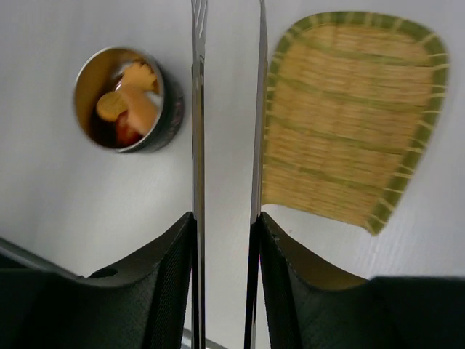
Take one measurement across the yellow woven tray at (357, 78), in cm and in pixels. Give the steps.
Real size ≈ 16.2 cm
Edges: (267, 92), (429, 137)
Size in pixels = √((429 − 267)² + (137 − 92)²) = 168 px
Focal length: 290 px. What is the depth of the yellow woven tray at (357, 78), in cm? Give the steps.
Distance from the camera = focal length × real size ÷ size in pixels = 290 × 16.2 ÷ 168 = 28.0 cm
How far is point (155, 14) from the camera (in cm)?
37.0
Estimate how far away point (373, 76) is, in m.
0.297
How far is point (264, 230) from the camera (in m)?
0.121
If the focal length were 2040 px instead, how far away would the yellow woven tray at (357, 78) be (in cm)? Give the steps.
Distance from the camera = focal length × real size ÷ size in pixels = 2040 × 16.2 ÷ 168 = 196.7 cm
